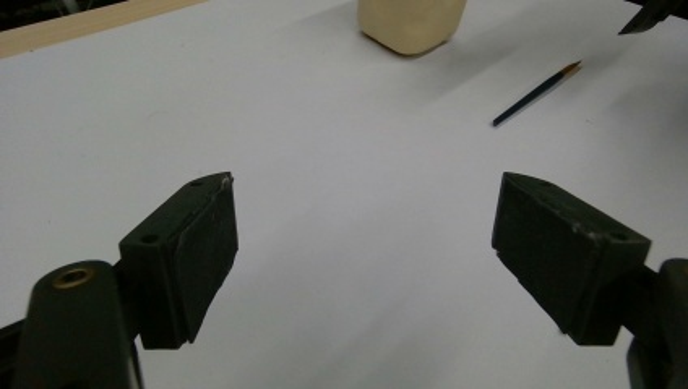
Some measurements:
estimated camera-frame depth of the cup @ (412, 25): 31.0cm
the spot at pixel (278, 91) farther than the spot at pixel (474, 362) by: 12.6cm
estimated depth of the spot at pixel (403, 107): 29.4cm
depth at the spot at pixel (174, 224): 7.3cm
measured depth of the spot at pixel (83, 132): 25.8cm
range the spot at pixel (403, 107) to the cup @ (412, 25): 8.0cm
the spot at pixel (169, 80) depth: 30.2cm
